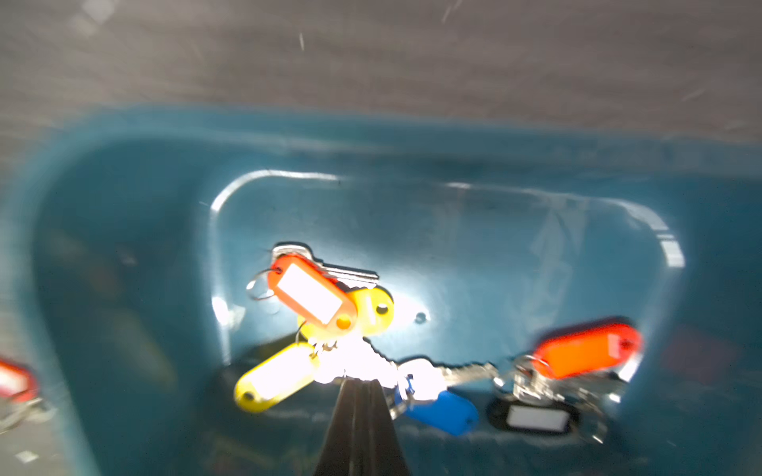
Longest side of the yellow-tagged key at (284, 374) — how long, in centimeters? Round it. Don't use digits.
=> five centimetres
